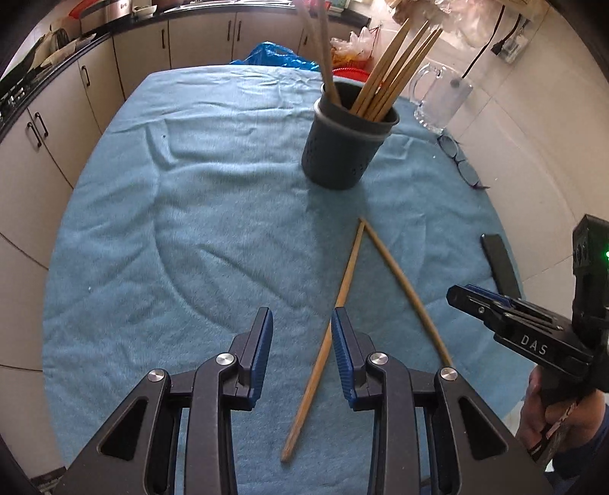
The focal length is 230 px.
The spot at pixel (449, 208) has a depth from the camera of 30.4 centimeters.
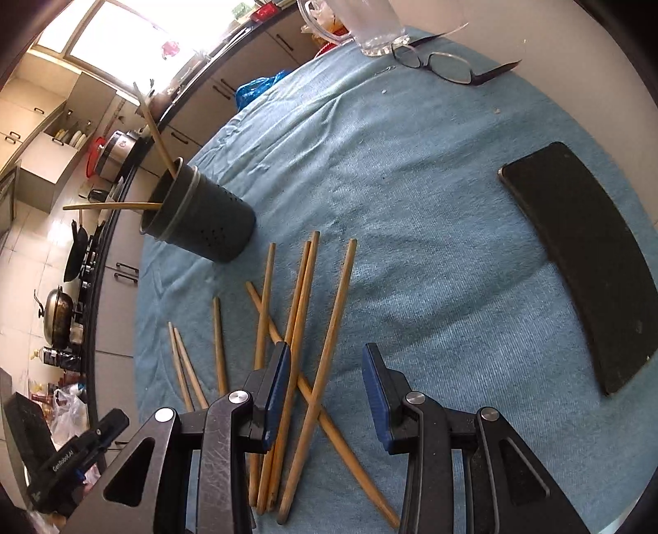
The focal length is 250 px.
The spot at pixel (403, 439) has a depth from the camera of 6.5 centimeters.
